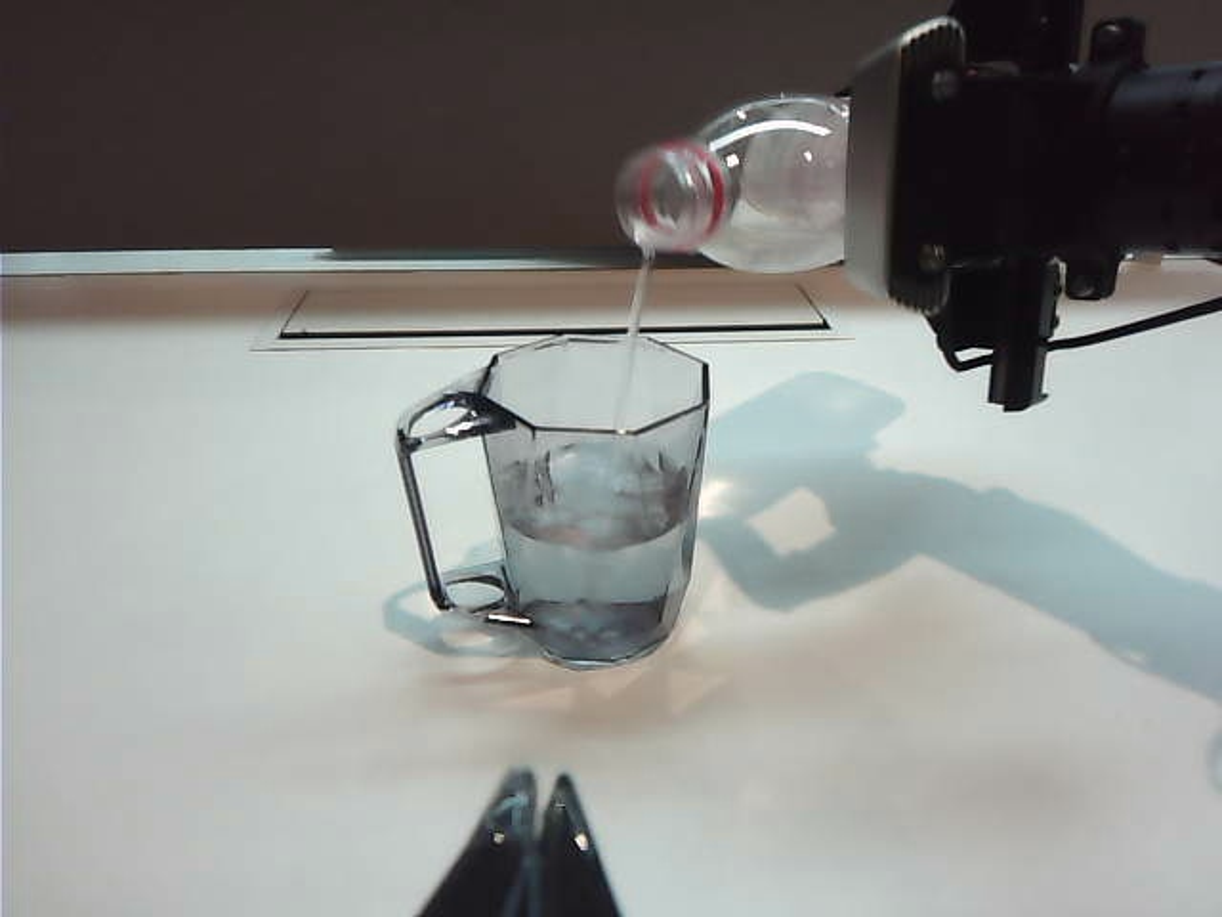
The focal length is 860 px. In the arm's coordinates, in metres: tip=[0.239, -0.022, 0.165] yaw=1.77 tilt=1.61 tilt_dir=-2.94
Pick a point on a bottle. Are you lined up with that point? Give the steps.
Bottle: pixel (764, 172)
Spot straight below the gripper: below the image
Offset right in the image: about 0.050 m
Offset up in the image: about 0.218 m
Image right, in the arm's axes = (cos(yaw), sin(yaw)) = (cos(1.77), sin(1.77)) = (-0.198, 0.980)
Image up, in the arm's axes = (-sin(yaw), cos(yaw)) = (-0.980, -0.198)
Move = offset right * image right + offset up * image up = 0.050 * (-0.198, 0.980) + 0.218 * (-0.980, -0.198) = (-0.224, 0.006) m
Target = tip + move = (0.239, -0.022) + (-0.224, 0.006) = (0.015, -0.016) m
Length of the move = sqrt((-0.224)^2 + 0.006^2) = 0.224 m
Lined up (within 0.02 m)? 0.224 >= 0.02, so no
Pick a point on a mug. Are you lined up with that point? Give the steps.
Mug: pixel (598, 499)
Spot straight below the gripper: below the image
Offset right in the image: about -0.002 m
Offset up in the image: about 0.175 m
Image right, in the arm's axes = (cos(yaw), sin(yaw)) = (cos(1.77), sin(1.77)) = (-0.198, 0.980)
Image up, in the arm's axes = (-sin(yaw), cos(yaw)) = (-0.980, -0.198)
Move = offset right * image right + offset up * image up = -0.002 * (-0.198, 0.980) + 0.175 * (-0.980, -0.198) = (-0.171, -0.037) m
Target = tip + move = (0.239, -0.022) + (-0.171, -0.037) = (0.068, -0.059) m
Length of the move = sqrt((-0.171)^2 + (-0.037)^2) = 0.175 m
Lined up (within 0.02 m)? 0.175 >= 0.02, so no
